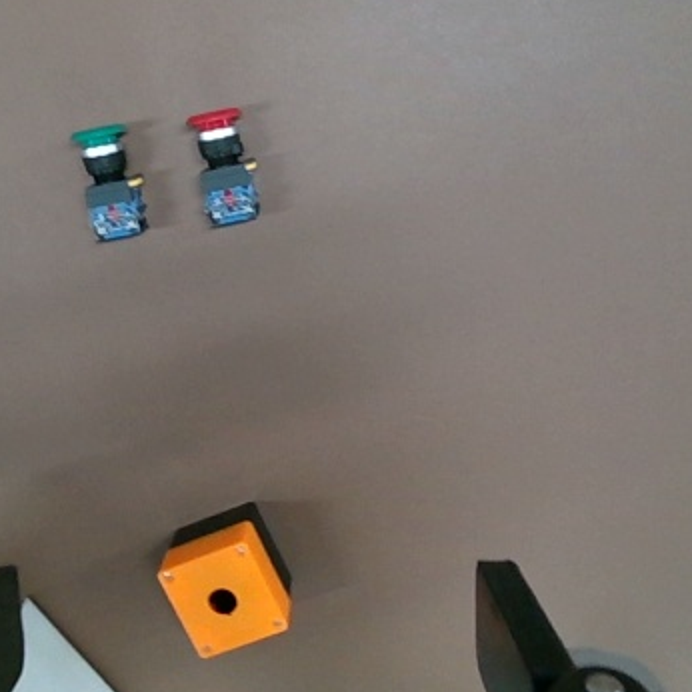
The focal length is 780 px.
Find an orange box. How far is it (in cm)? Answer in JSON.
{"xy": [227, 581], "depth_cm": 56.4}
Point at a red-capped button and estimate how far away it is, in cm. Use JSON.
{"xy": [227, 171], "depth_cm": 53.1}
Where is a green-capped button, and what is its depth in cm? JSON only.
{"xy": [111, 181], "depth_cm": 54.8}
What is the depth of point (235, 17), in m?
0.533
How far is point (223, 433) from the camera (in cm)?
60.4
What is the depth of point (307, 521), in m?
0.618
